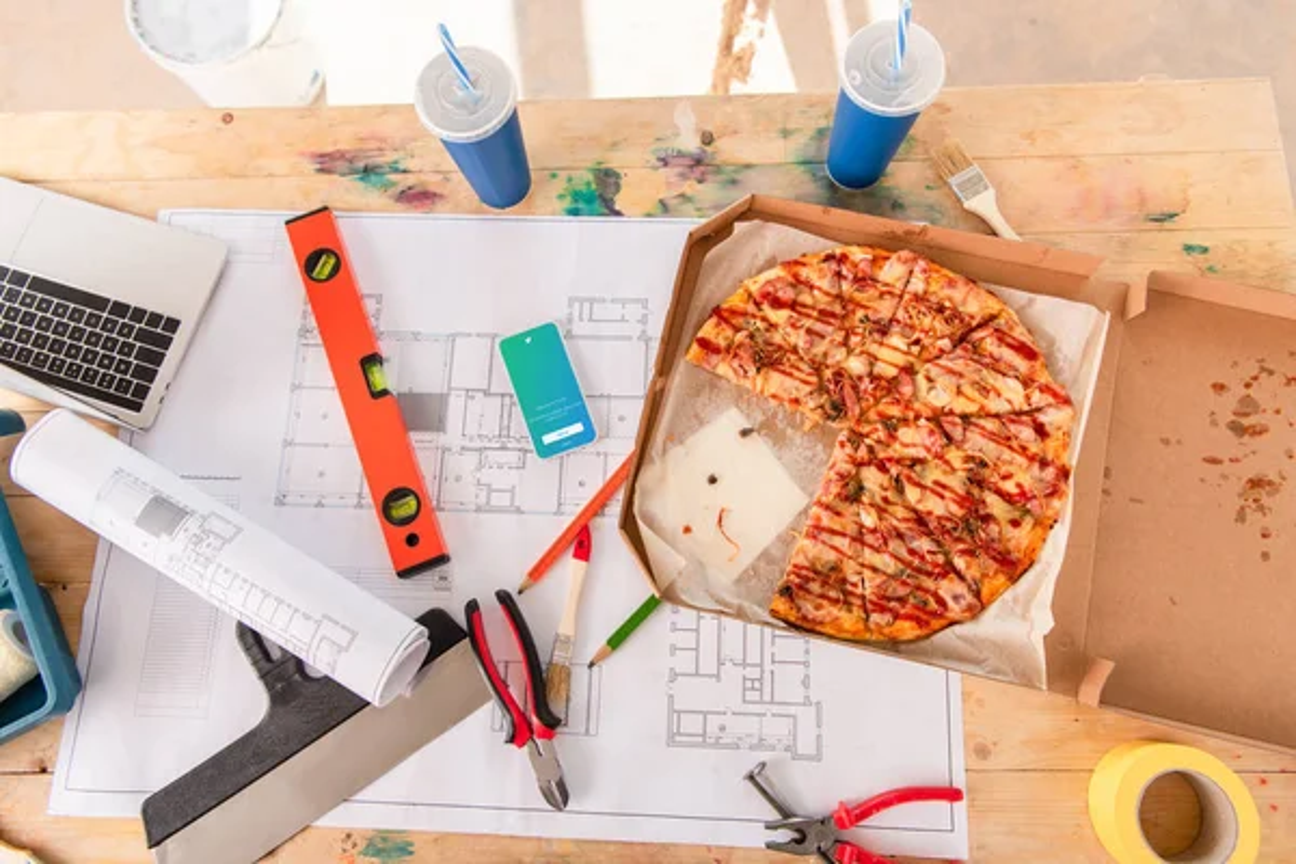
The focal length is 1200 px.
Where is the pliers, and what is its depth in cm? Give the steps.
Pixel: (513, 711)
Edges: (495, 592), (560, 808)
Size in the image = √((560 - 495)² + (808 - 592)²) = 226 px
Real size ≈ 20.4 cm
Distance from the camera = focal length · real size / size in the image = 1200 · 20.4 / 226 = 108.3 cm
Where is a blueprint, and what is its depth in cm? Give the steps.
Pixel: (491, 530)
Edges: (173, 387), (964, 821)
Size in the image = √((964 - 173)² + (821 - 387)²) = 902 px
Real size ≈ 86.4 cm
Distance from the camera = focal length · real size / size in the image = 1200 · 86.4 / 902 = 114.9 cm
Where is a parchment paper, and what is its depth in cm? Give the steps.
Pixel: (811, 452)
Edges: (668, 387), (1061, 556)
Size in the image = √((1061 - 668)² + (556 - 387)²) = 428 px
Real size ≈ 40.8 cm
Distance from the camera = focal length · real size / size in the image = 1200 · 40.8 / 428 = 114.4 cm
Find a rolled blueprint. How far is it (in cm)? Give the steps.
Pixel: (219, 558)
Edges: (24, 437), (413, 675)
Size in the image = √((413 - 24)² + (675 - 437)²) = 456 px
Real size ≈ 40.1 cm
Distance from the camera = focal length · real size / size in the image = 1200 · 40.1 / 456 = 105.5 cm
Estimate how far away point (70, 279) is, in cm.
120.2
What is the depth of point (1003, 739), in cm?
108.9
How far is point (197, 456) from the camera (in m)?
1.18
